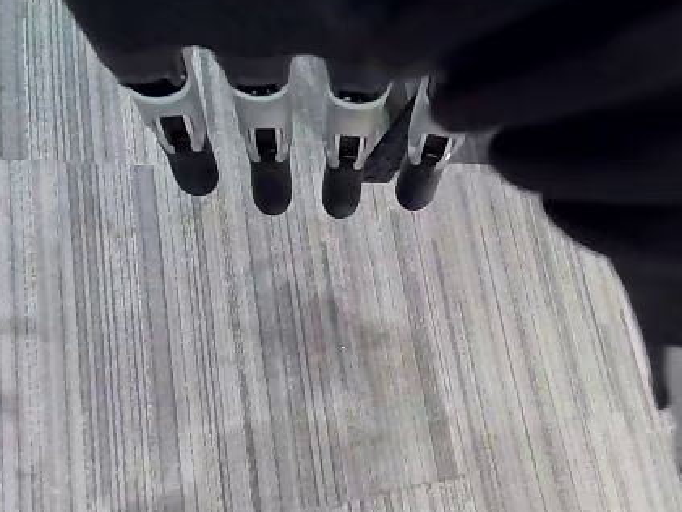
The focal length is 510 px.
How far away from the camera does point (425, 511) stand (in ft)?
2.033

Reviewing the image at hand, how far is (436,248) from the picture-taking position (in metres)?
0.778

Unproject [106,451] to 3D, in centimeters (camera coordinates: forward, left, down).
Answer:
(52.1, 25.7, 21.3)

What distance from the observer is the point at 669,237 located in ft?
0.212

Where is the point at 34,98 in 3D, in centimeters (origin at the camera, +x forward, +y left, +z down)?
(63.0, 37.5, -19.2)

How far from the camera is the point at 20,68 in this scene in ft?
2.081

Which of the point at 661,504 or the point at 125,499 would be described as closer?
the point at 125,499

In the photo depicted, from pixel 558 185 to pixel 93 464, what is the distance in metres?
0.581

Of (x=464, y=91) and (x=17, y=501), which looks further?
(x=17, y=501)

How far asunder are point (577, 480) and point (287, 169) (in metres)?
0.729

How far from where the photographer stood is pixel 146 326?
0.581 meters

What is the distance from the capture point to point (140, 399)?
55.1cm

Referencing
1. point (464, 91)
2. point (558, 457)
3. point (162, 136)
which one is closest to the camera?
point (464, 91)

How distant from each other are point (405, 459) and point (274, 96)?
591mm

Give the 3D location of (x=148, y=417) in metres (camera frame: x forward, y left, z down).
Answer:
(0.547, 0.219, 0.182)

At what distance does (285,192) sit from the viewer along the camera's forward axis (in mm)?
197

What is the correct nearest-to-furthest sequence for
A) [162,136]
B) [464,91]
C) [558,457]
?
[464,91], [162,136], [558,457]

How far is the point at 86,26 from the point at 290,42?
3.2cm

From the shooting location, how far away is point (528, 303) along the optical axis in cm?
80.7

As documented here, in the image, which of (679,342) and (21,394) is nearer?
(679,342)

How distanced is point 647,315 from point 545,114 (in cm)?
3.5

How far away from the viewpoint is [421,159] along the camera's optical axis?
16.2 centimetres

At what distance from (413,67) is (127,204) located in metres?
0.621
